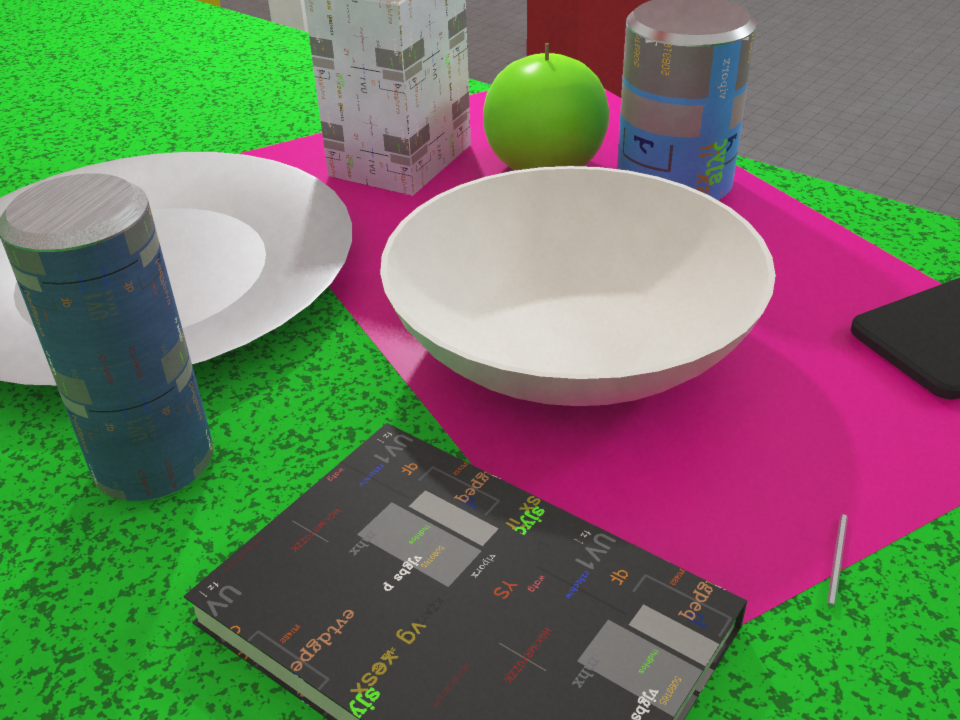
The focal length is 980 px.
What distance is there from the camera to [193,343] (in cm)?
49.1

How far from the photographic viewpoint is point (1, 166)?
682 millimetres

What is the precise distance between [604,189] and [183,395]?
0.263 metres

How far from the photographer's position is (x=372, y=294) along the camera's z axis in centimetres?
54.4

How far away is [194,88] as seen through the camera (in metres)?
0.782

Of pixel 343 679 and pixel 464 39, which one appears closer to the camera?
pixel 343 679

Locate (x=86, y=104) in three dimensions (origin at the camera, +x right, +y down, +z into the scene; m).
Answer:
(-0.307, -0.199, 0.763)

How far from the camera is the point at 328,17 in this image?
0.582m

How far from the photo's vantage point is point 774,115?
2396 mm

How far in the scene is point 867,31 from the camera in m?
2.822

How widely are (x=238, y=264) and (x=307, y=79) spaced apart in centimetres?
28.3

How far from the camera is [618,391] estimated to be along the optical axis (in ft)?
1.347

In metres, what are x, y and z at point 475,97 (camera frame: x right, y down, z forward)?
(-0.003, -0.202, 0.752)

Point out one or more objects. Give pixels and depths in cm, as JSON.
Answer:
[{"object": "bowl", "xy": [577, 282], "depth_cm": 53.9}, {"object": "book", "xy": [461, 601], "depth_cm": 35.7}]

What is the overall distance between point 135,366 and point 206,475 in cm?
7.6

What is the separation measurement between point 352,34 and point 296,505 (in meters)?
0.312

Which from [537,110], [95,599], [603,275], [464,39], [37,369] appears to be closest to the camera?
[95,599]

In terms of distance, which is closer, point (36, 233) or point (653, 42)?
point (36, 233)
